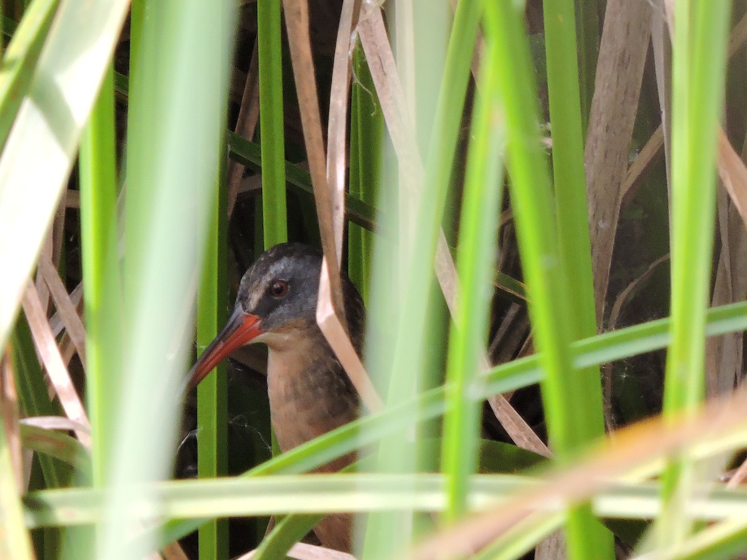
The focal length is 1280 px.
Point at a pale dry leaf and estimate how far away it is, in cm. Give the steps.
Position in the image: (53, 363)
Edge pixels: (28, 284), (88, 447)
Size in the image = √((88 - 28)² + (447 - 284)²) = 174 px
True size ≈ 5.9 cm
Distance from the camera = focal length · true size / size in the image = 1280 · 5.9 / 174 = 43.4 cm
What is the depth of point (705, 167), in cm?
31.1
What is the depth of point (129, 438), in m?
0.330
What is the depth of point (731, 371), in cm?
53.4
